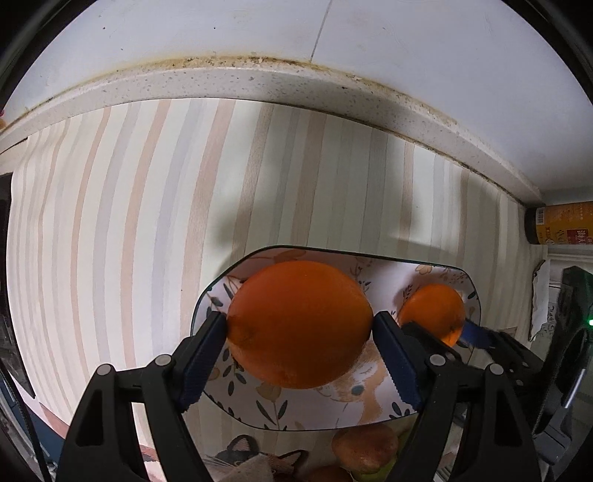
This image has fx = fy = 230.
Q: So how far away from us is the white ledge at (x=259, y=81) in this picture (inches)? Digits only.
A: 5.5
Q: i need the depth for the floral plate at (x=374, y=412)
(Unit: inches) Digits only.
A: 6.7
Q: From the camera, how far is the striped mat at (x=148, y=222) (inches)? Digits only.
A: 6.2
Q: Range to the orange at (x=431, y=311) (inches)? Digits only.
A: 5.6
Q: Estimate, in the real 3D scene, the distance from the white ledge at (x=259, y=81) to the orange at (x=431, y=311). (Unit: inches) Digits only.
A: 8.6
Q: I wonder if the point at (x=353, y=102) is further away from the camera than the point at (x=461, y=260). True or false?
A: false
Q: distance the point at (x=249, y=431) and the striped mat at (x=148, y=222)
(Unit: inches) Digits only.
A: 8.7
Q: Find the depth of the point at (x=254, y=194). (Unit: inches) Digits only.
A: 6.7
